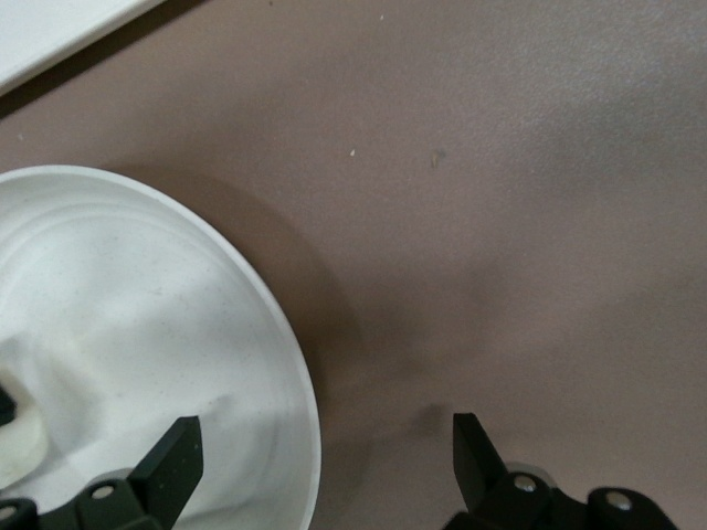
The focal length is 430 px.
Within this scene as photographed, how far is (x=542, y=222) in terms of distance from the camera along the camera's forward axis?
14.9 centimetres

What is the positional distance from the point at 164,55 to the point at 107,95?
0.029m

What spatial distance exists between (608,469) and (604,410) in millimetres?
24

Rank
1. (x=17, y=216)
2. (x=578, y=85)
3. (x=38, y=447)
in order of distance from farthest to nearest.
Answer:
1. (x=38, y=447)
2. (x=17, y=216)
3. (x=578, y=85)

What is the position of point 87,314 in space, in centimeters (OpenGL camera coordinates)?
(-11.4, -2.0, -18.1)

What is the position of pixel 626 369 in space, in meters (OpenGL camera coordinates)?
(0.096, -0.037, -0.151)

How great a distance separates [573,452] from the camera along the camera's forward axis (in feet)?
0.521

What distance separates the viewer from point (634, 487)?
0.511ft

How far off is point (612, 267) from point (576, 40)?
77 mm

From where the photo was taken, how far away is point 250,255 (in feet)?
0.561

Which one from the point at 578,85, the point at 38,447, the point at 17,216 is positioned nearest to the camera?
the point at 578,85

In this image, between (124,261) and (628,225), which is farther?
(124,261)

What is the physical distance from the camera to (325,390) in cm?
17.4

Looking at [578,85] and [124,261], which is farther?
[124,261]

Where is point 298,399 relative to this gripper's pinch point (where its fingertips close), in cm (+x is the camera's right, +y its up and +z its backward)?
(-1.1, 0.9, -0.1)

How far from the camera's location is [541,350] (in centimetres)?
15.5

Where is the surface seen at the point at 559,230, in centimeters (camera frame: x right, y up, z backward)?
(7.1, 1.3, -14.8)

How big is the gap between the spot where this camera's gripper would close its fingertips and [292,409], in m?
0.016

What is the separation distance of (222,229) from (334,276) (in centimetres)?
4.9

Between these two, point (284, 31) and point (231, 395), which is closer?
point (284, 31)

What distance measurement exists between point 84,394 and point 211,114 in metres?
0.136

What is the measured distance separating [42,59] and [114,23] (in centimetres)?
3.3

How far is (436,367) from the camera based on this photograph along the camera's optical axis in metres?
0.164

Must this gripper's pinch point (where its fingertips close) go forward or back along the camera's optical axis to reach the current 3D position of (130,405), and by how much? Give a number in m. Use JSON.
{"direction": "forward", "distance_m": 0.023}

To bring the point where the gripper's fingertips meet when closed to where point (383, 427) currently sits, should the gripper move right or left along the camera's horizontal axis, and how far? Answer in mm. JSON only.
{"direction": "right", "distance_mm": 22}

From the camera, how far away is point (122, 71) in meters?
0.168

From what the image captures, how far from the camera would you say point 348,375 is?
17.2 centimetres
